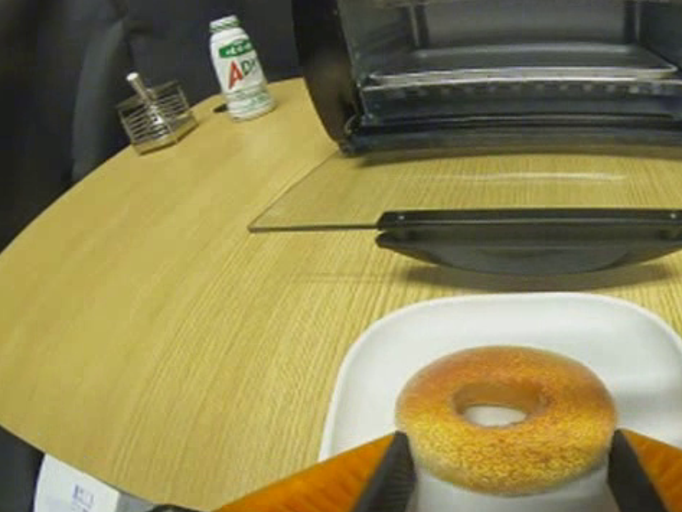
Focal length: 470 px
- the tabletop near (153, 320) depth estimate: 291 millimetres
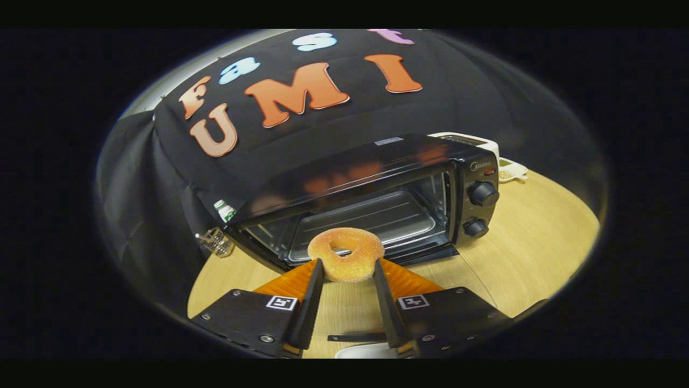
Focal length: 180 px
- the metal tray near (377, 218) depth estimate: 303 millimetres
